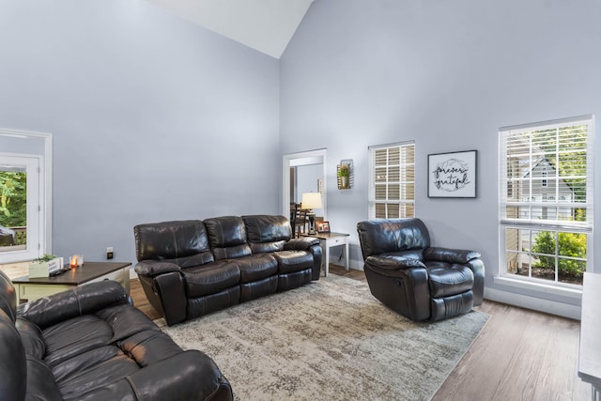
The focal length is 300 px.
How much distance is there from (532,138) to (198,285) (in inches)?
159

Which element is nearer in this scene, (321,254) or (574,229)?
(574,229)

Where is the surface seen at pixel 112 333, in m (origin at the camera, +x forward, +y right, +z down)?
(1.83, -1.15, 0.81)

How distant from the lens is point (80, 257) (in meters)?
3.20

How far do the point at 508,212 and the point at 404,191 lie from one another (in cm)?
140

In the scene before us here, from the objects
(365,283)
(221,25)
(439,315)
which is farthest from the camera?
(221,25)

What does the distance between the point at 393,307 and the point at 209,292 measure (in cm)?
195

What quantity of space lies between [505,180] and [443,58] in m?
1.80

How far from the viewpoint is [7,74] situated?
356 cm

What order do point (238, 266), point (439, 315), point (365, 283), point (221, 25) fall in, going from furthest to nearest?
point (221, 25)
point (365, 283)
point (238, 266)
point (439, 315)

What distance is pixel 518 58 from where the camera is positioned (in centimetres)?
342

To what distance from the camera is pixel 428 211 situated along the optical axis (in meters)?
4.25

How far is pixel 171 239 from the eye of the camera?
3555 mm

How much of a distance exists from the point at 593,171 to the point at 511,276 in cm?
141

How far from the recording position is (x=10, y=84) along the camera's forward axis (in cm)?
359

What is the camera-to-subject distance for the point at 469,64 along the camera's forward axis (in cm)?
379

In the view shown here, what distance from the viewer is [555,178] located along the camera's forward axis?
3307 mm

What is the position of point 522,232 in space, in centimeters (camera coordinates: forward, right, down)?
(360, 267, 38)

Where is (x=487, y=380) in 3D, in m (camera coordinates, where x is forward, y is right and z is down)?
(2.11, 1.32, 1.27)

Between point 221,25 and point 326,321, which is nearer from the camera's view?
point 326,321

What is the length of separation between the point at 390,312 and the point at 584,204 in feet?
7.57

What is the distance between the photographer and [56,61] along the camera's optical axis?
12.7ft

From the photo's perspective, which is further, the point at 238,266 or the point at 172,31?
the point at 172,31
